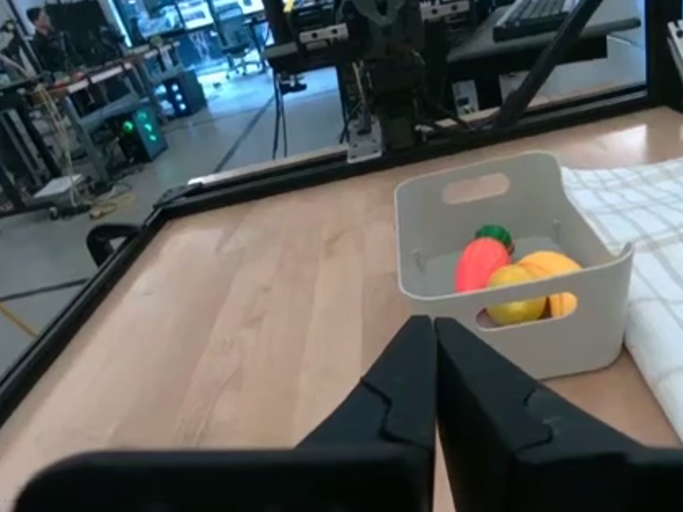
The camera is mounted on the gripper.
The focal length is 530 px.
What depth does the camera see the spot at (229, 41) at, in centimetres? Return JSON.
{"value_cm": 495}

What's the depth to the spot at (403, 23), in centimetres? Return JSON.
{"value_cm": 51}

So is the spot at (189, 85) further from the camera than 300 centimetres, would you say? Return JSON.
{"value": true}

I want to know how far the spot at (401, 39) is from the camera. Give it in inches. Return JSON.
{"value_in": 20}

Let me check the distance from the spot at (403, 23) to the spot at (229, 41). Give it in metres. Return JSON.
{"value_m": 4.89}

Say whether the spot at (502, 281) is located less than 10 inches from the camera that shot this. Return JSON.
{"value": false}

